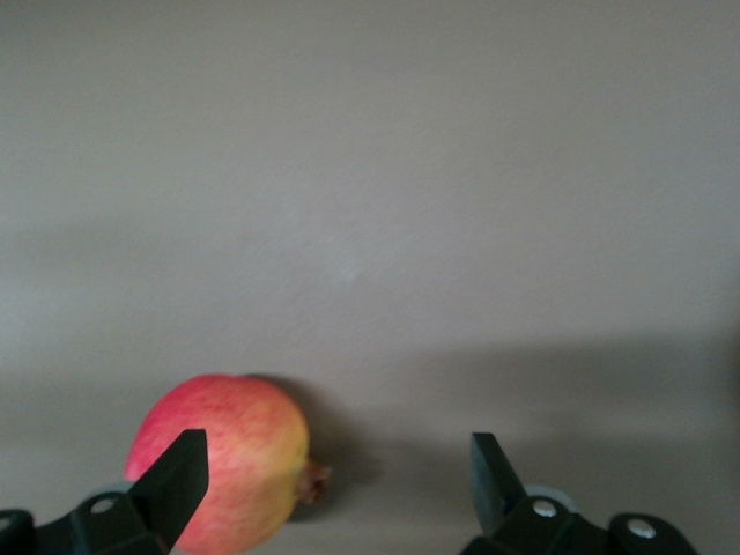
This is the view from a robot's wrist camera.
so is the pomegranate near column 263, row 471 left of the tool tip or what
Yes

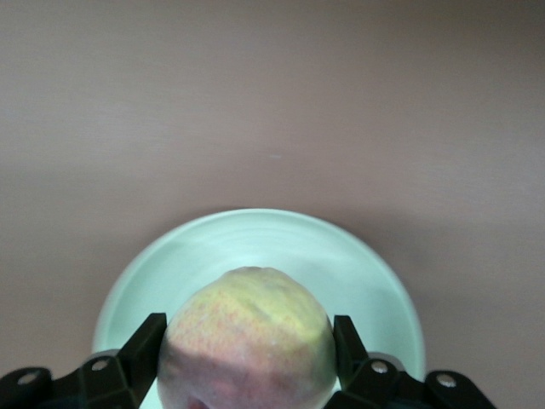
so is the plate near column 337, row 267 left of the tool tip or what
No

